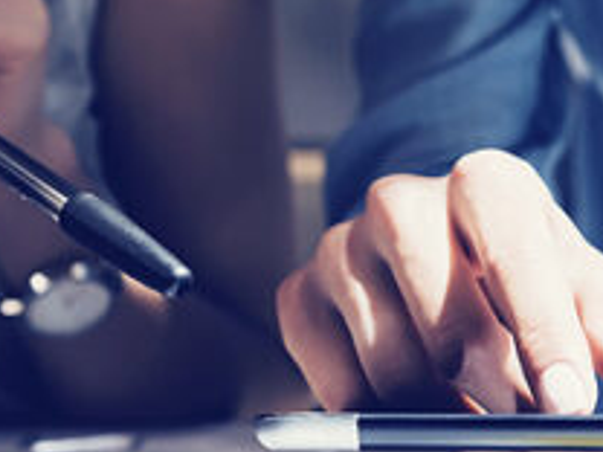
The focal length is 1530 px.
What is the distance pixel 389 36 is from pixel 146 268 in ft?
0.94

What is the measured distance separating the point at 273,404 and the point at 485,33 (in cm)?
22

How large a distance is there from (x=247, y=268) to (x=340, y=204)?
0.09m

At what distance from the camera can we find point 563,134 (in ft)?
2.81

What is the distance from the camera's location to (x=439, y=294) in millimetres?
540

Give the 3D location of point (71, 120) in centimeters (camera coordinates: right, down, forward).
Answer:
(-12, -6, 82)

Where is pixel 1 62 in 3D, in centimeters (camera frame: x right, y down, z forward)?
(-15, -8, 75)

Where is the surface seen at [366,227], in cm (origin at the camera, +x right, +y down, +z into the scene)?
(2, 0, 58)

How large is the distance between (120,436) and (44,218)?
116mm

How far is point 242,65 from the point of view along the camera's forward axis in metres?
0.87

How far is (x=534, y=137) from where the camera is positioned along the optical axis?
817mm

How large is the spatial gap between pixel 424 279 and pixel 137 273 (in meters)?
0.12

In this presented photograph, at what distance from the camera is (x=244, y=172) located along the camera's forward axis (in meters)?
0.87

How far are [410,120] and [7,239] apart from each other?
0.22m

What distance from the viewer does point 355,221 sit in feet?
1.96

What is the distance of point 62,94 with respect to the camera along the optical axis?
0.81 meters

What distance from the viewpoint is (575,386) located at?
47 centimetres

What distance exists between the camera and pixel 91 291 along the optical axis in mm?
819
